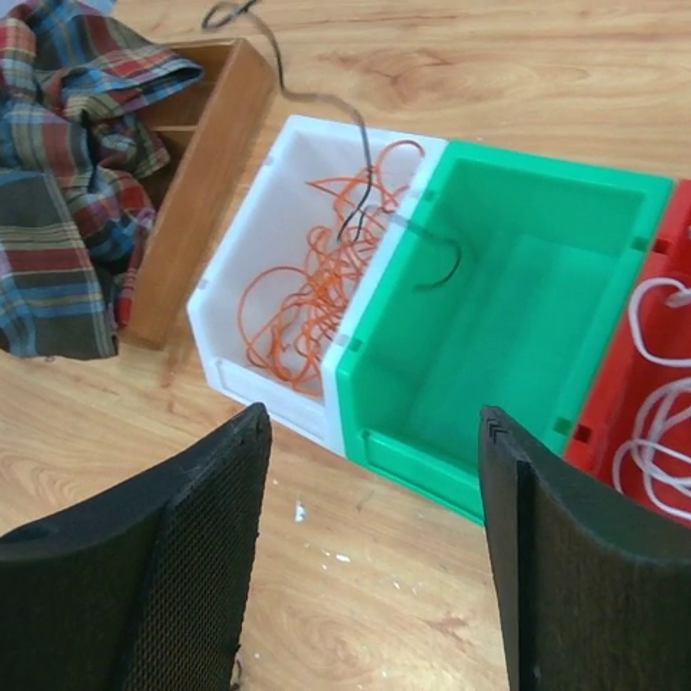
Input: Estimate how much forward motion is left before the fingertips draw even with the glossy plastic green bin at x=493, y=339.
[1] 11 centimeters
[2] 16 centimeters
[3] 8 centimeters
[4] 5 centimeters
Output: [2] 16 centimeters
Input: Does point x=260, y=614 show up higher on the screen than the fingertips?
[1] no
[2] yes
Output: [1] no
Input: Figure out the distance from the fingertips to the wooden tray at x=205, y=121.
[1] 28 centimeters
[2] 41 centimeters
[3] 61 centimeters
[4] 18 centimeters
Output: [2] 41 centimeters
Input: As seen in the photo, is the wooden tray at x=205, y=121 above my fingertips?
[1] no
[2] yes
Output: [2] yes
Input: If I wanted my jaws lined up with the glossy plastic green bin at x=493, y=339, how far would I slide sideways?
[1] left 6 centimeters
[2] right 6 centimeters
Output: [2] right 6 centimeters
